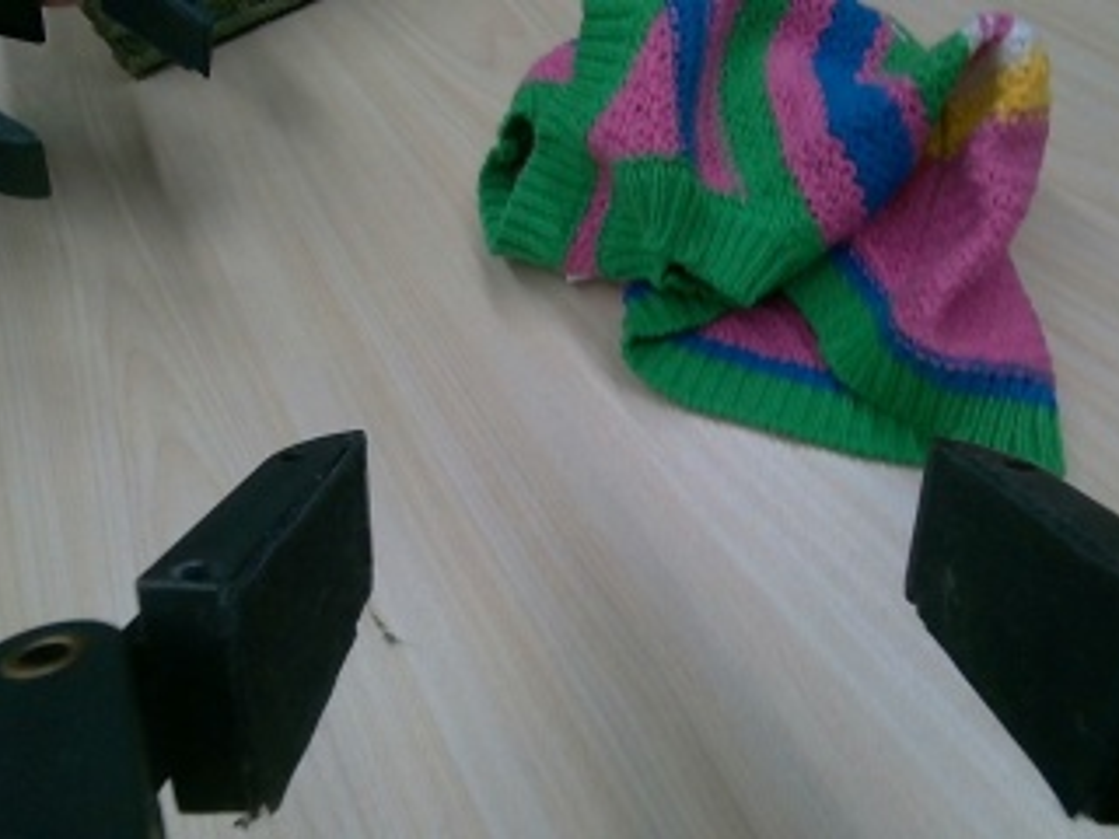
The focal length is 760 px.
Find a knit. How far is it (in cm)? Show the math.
Position in the image: (802, 211)
Edges: (487, 237), (1012, 237)
Size in pixels = 1012 - 487 = 525 px
True size ≈ 13.8 cm
Distance = focal length × true size / size in pixels = 760 × 13.8 / 525 = 20.0 cm
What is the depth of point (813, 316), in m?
0.21
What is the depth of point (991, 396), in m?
0.18
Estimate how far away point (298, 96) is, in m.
0.32
